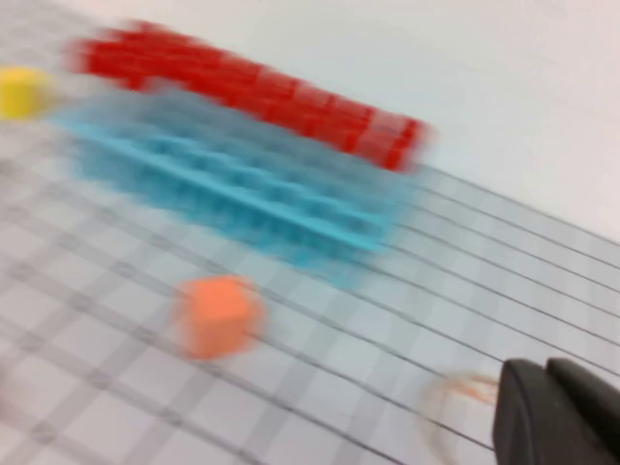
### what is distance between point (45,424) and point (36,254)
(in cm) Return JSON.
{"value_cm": 14.2}

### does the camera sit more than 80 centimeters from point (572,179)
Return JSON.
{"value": false}

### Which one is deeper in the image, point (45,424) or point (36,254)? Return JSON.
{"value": "point (36,254)"}

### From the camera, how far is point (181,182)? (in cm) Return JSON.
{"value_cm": 46.4}

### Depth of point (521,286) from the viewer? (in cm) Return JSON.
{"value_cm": 52.4}

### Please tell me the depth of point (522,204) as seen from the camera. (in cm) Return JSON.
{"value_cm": 63.8}

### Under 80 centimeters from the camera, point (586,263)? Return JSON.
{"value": true}

